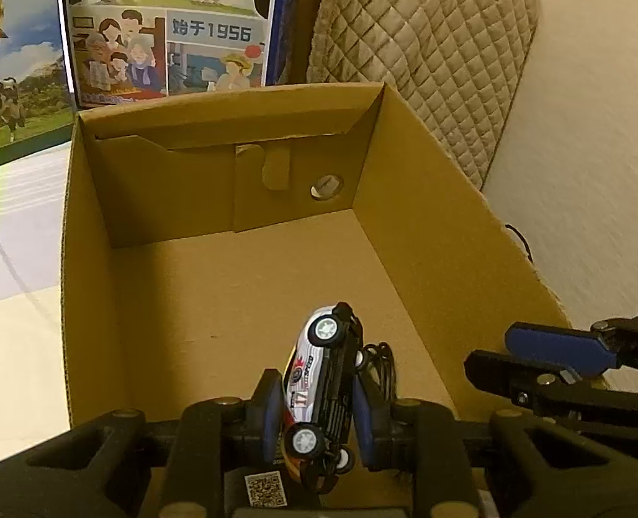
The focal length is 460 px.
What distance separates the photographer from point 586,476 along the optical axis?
0.201 ft

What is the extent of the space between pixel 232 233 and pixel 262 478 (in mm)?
223

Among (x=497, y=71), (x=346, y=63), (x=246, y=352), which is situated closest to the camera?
(x=246, y=352)

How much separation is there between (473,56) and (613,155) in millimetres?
258

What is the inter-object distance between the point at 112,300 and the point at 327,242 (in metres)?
0.176

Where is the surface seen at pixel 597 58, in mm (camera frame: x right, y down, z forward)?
(414, -301, 553)

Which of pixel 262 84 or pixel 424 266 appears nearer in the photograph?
pixel 424 266

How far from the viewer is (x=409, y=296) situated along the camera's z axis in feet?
1.111

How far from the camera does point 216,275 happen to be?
1.114 feet

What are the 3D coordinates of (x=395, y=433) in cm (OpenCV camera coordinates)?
(1.7, 3.9, 9.7)

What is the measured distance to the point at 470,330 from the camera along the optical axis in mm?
273

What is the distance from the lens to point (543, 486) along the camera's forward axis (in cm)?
6.1

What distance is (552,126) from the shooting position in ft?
2.204

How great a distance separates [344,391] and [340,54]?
1.593 feet

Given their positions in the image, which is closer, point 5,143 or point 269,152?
point 269,152

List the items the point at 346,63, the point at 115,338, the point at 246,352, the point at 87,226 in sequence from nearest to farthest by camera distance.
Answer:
the point at 87,226 < the point at 115,338 < the point at 246,352 < the point at 346,63

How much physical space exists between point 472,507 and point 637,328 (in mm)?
142

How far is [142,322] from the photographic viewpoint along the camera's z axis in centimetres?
30.3

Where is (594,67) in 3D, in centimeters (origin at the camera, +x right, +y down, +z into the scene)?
(41.3, -29.1, 56.5)

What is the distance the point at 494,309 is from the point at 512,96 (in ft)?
1.987

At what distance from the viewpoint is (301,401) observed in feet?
0.445

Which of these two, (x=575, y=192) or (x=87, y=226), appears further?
(x=575, y=192)

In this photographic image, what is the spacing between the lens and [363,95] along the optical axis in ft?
1.002
